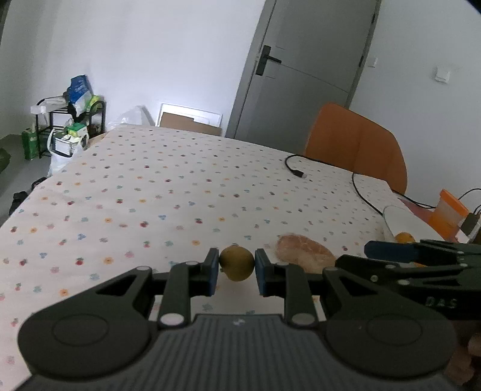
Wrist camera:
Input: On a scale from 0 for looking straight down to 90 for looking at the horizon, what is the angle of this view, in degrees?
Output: 59
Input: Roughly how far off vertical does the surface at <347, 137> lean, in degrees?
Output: 24
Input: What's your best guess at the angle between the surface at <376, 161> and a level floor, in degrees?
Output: 67
